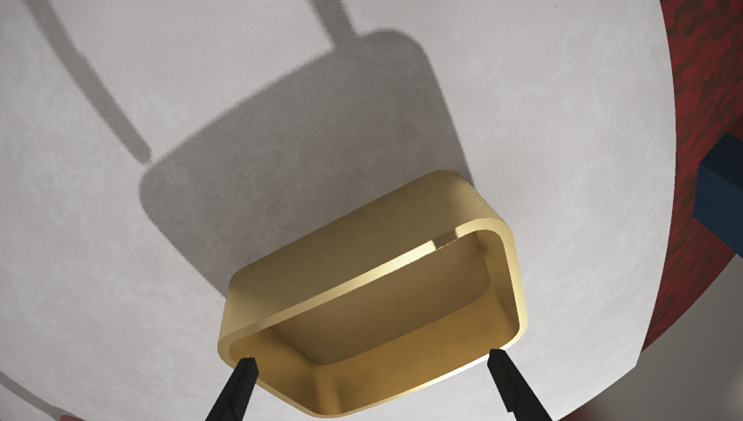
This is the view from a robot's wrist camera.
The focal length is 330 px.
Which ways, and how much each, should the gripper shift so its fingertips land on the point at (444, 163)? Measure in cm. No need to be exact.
right: 3 centimetres, then up: 7 centimetres, then forward: 5 centimetres
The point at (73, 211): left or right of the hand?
left
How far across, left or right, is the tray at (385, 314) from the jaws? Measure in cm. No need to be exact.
right: 1 centimetre
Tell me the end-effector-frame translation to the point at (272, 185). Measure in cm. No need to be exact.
left: 4 centimetres, then up: 6 centimetres, then forward: 4 centimetres
